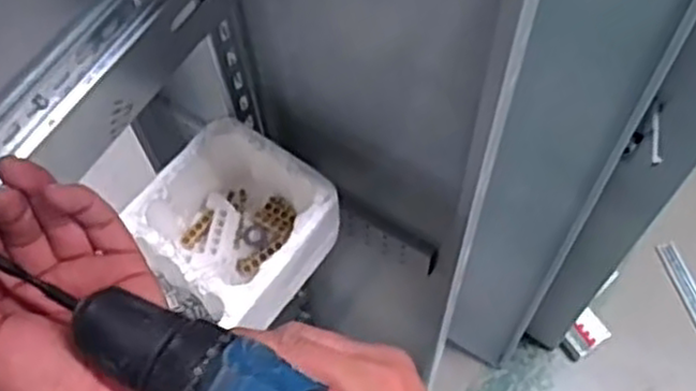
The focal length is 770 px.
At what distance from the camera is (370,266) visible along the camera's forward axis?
1.04m

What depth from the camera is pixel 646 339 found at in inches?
58.47

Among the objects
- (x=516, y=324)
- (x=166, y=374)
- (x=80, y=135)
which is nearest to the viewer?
(x=166, y=374)

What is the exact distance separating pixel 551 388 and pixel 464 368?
16.9 cm

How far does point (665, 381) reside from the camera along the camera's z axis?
1.47m

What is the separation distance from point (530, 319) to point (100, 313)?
1.13 metres

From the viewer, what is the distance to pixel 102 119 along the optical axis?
0.46 m

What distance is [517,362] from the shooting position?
1.49 meters

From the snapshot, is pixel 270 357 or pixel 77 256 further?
pixel 77 256

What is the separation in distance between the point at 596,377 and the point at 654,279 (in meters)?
0.23

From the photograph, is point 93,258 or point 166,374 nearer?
point 166,374

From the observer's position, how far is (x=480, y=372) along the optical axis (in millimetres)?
1475

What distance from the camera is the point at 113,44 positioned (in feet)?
1.43

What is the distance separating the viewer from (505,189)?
45.99 inches

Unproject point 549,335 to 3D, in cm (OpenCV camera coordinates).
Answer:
(38.2, 26.5, 145.8)

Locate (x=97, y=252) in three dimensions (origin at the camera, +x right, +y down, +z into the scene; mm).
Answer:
(-132, 30, 405)

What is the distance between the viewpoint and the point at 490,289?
1.35m

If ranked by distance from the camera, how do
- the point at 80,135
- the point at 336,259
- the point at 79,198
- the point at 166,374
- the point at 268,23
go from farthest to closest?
the point at 336,259 → the point at 268,23 → the point at 80,135 → the point at 79,198 → the point at 166,374

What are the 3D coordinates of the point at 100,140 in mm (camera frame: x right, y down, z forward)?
(-151, -34, 469)

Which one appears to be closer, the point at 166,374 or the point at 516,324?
the point at 166,374

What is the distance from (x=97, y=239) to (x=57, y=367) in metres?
0.07

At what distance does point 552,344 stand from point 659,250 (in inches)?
11.86

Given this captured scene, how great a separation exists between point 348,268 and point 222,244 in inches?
17.37
